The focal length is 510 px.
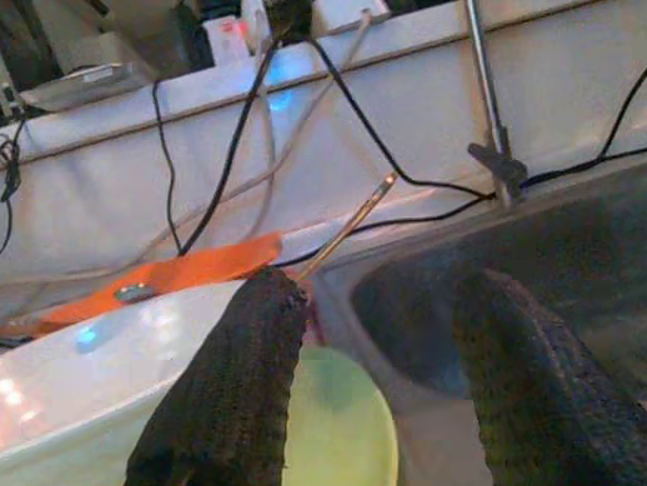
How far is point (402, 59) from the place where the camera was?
0.580 meters

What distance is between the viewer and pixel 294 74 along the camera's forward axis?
0.556m

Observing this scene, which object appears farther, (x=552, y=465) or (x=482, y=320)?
(x=482, y=320)

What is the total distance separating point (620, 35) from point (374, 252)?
0.417 metres

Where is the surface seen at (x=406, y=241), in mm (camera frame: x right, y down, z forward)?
(91, 0, 548)

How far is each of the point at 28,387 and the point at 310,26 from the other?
0.476 metres

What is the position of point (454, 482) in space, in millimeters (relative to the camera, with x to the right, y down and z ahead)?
(45, 83, 168)

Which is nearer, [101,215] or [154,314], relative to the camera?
[154,314]

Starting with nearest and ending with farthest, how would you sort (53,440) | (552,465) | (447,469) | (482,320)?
(552,465)
(482,320)
(53,440)
(447,469)

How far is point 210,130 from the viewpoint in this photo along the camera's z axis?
56.4 cm

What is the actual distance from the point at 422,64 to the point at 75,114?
1.259ft

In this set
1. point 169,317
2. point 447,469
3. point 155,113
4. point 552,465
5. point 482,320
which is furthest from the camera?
point 155,113

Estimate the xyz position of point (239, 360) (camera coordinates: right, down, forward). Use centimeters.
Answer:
(-1.2, 1.7, 7.2)

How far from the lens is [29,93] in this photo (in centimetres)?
49.1

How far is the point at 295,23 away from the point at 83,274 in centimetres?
36.8

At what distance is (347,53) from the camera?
21.46 inches

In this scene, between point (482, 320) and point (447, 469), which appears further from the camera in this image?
point (447, 469)

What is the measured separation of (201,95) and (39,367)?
0.378 m

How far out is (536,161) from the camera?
0.629 m

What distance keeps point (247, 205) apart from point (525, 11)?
0.387 m

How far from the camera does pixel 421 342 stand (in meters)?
0.516

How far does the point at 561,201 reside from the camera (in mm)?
542

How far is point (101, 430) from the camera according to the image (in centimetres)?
14.6
